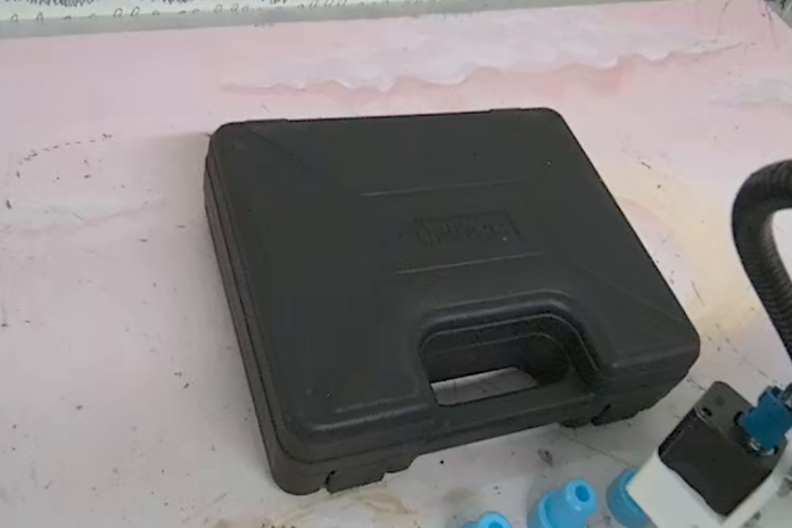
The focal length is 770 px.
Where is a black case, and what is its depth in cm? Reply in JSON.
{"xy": [427, 247], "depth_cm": 39.6}
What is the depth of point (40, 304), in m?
0.395
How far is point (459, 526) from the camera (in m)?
0.380
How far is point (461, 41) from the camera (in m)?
0.638
